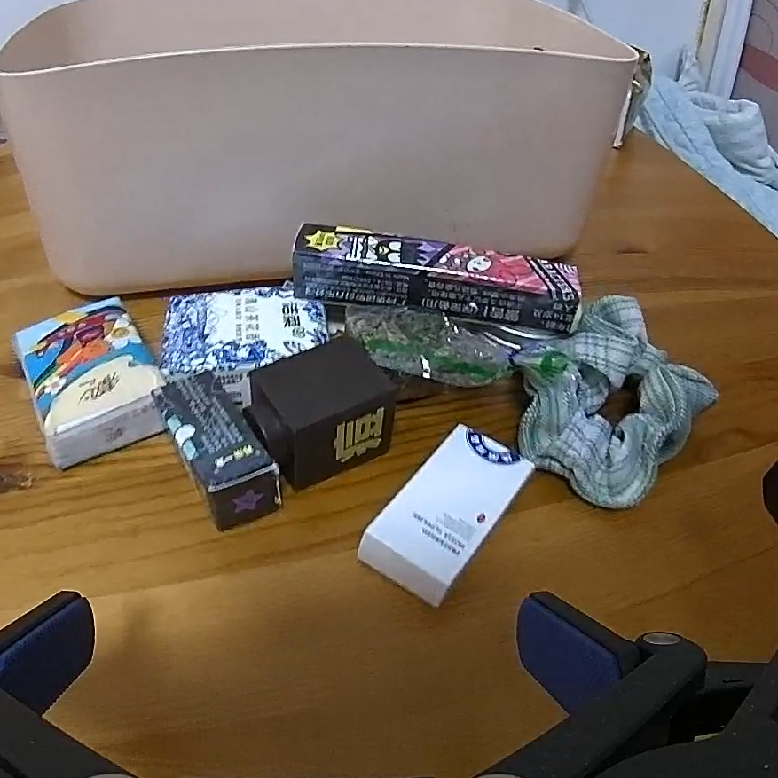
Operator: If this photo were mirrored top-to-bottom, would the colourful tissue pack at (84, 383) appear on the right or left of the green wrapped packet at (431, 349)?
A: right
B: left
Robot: B
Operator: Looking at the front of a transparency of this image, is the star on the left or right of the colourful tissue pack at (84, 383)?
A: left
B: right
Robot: B
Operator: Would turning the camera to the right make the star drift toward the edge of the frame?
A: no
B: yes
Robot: B
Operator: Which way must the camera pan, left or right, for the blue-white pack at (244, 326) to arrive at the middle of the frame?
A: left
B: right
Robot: A
